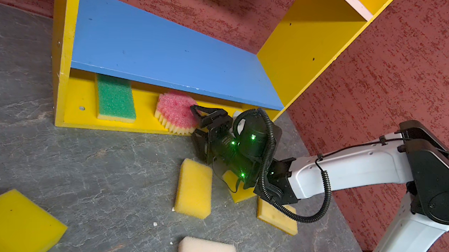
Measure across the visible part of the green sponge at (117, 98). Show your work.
Actual span: about 6.6 cm
Edges: (98, 98), (132, 98)
Span in pixels = 132 - 98 = 34 px
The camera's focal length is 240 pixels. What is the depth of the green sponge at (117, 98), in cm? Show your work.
Distance from the camera = focal length * actual span / span in pixels = 240 * 6.6 / 34 = 46.6 cm
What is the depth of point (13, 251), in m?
0.275
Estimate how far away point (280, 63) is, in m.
0.662
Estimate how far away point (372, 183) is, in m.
0.355
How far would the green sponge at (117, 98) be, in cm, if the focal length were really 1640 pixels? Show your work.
Distance from the camera = focal length * actual span / span in pixels = 1640 * 6.6 / 34 = 318.4 cm
